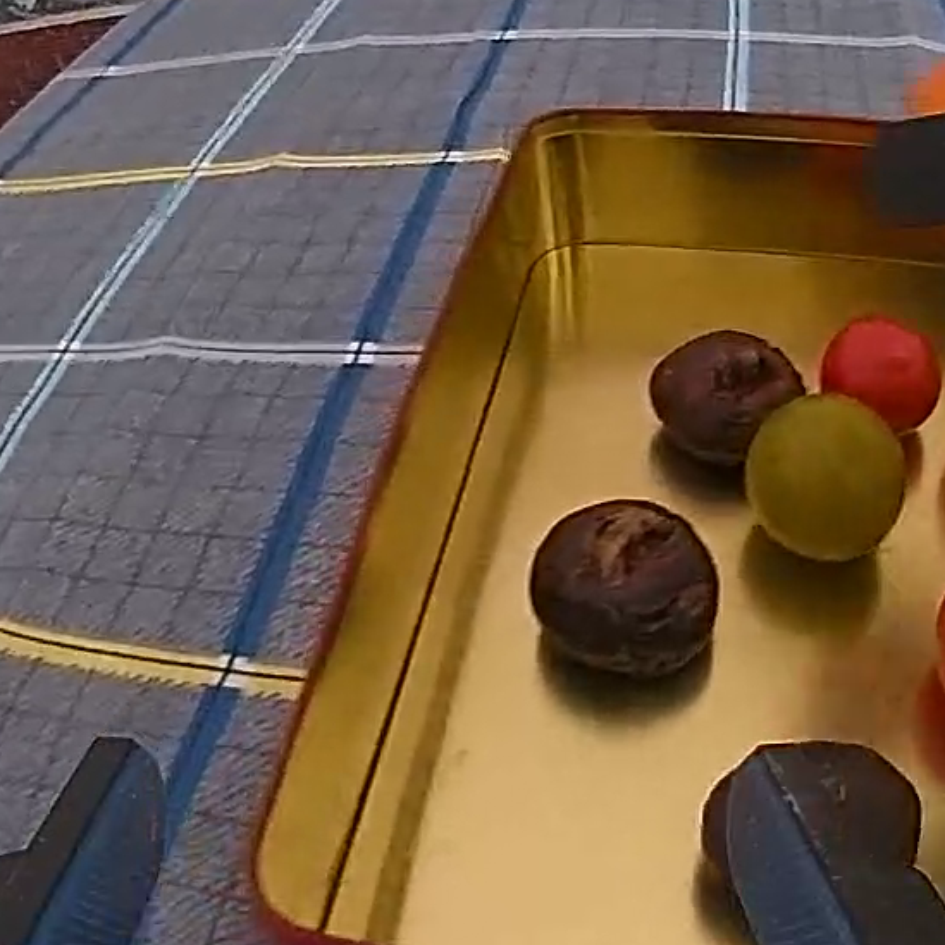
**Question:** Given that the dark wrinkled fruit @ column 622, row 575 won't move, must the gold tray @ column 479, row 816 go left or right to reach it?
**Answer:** Right

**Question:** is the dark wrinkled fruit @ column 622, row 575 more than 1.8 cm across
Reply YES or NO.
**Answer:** YES

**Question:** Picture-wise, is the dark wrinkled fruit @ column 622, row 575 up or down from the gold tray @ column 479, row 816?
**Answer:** Up

